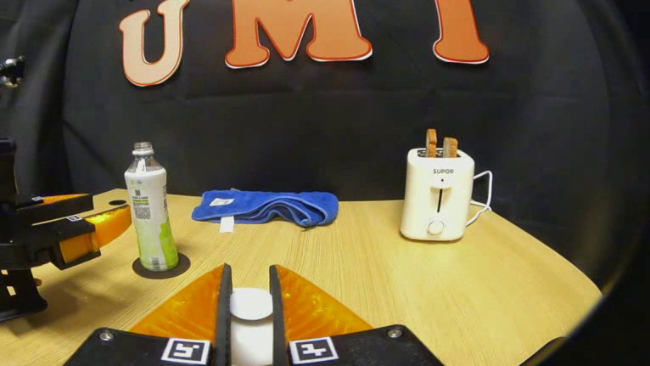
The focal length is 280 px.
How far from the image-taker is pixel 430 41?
1.669 feet

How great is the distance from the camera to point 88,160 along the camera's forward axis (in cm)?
71.1

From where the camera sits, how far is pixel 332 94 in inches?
23.19

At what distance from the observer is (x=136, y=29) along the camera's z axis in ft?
1.882

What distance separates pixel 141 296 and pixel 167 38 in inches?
29.66

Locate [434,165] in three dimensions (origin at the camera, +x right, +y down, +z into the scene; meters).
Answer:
(0.181, -0.026, 0.420)

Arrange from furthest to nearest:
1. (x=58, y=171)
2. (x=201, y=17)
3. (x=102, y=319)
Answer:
(x=58, y=171), (x=201, y=17), (x=102, y=319)

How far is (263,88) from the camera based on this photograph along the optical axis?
600 millimetres

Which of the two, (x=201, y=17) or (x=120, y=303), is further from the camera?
(x=201, y=17)

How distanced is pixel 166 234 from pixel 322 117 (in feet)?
1.435

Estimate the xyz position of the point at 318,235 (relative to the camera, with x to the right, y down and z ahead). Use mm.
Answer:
(-8, 115, 519)

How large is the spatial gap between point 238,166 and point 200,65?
32.8 centimetres

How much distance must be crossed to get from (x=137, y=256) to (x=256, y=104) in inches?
18.54

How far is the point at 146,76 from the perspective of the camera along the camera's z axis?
2.013ft

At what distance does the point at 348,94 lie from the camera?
585 mm

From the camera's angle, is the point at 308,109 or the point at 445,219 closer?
the point at 445,219

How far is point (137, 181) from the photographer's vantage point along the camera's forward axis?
0.289 meters

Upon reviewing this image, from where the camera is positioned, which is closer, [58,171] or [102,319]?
[102,319]

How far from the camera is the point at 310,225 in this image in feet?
1.819

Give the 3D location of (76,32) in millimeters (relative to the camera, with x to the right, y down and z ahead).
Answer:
(-976, -693, 579)

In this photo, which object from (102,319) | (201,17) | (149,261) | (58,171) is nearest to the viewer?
(102,319)

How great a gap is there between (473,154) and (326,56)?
0.440m

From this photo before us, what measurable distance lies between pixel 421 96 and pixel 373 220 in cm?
32.4
